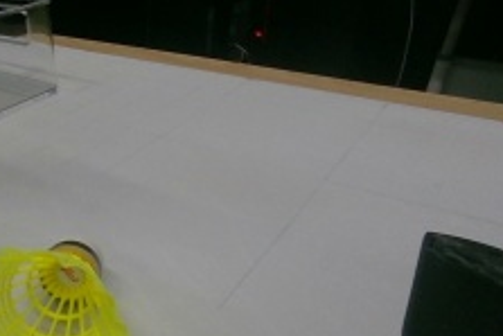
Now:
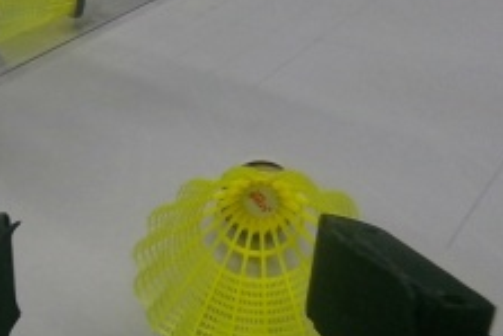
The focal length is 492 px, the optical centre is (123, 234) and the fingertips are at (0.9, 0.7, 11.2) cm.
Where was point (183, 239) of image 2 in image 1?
out of view
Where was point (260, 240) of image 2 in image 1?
[70, 306]
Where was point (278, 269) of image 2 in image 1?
[78, 330]
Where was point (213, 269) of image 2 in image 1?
[23, 331]
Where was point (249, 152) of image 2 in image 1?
[82, 230]
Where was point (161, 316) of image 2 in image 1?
out of view
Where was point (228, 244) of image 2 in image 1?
[41, 309]
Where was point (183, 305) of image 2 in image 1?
out of view
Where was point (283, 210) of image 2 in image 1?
[86, 282]
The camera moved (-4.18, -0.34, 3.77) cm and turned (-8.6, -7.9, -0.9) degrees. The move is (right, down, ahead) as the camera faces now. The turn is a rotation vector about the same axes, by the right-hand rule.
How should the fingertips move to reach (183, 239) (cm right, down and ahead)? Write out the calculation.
Same point in image 1: out of view, so can't triangulate
Estimated depth ~ 15.4 cm
Right of the camera = (x - centre x) * depth / focal length = (183 - 123) * 15.4 / 492 = 1.9 cm
Down from the camera = (y - centre y) * depth / focal length = (239 - 234) * 15.4 / 492 = 0.2 cm
From the fingertips = (right, down, depth) - fingertips = (1.9, 0.2, 15.4) - (0.9, 0.7, 11.2) = (1.0, -0.5, 4.2) cm
Between the fingers? no
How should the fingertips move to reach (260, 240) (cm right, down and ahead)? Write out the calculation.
Same point in image 1: (70, 306)
Lens distortion: small
Without the rotation = (70, 306) rotated by (8.6, 7.9, 0.9) degrees = (138, 231)
Parallax in x = 138 - 260 = -122 px
Pixels from centre = 138 - 123 = 15 px
Depth = (focal length * move right - pixels from centre * move ahead) / parallax = (492 * (-4.18) - 15 * 3.77) / (-122) = (-2056.56 - 56.55) / (-122) = -2113.11 / (-122) = 17.3 cm
Right of the camera = (x - centre x) * depth / focal length = (260 - 123) * 17.3 / 492 = 4.8 cm
Down from the camera = (y - centre y) * depth / focal length = (240 - 234) * 17.3 / 492 = 0.2 cm
From the fingertips = (right, down, depth) - fingertips = (4.8, 0.2, 17.3) - (0.9, 0.7, 11.2) = (3.9, -0.5, 6.1) cm
Between the fingers? no
